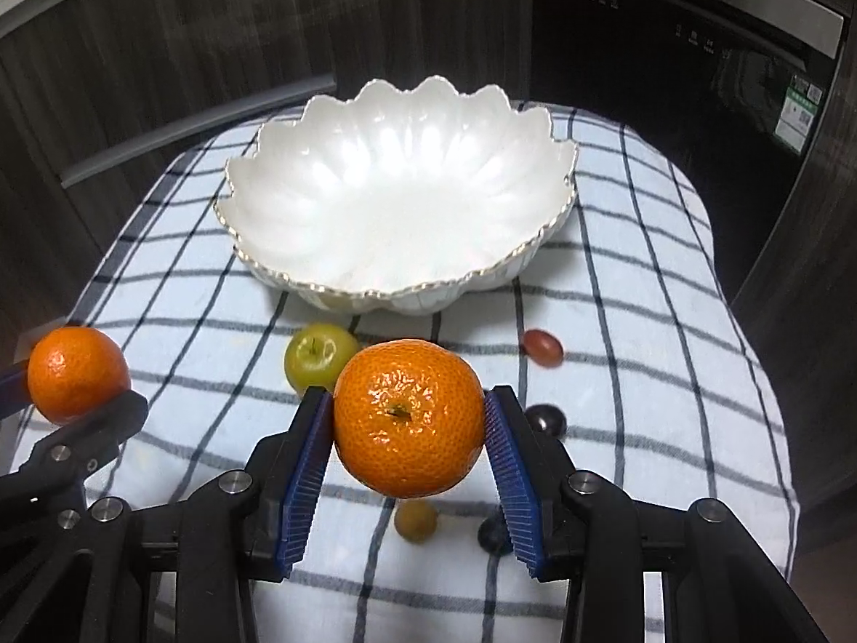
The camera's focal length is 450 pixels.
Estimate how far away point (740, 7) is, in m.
0.334
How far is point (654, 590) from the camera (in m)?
0.149
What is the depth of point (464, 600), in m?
0.179
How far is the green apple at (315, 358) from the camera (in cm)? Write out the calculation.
Physical size ≈ 4.5 cm
Endpoints: (295, 390), (337, 325)
Size in pixels = √((337 - 295)² + (390 - 325)²) = 77 px
Depth = focal length · physical size / size in pixels = 450 · 4.5 / 77 = 26.3 cm
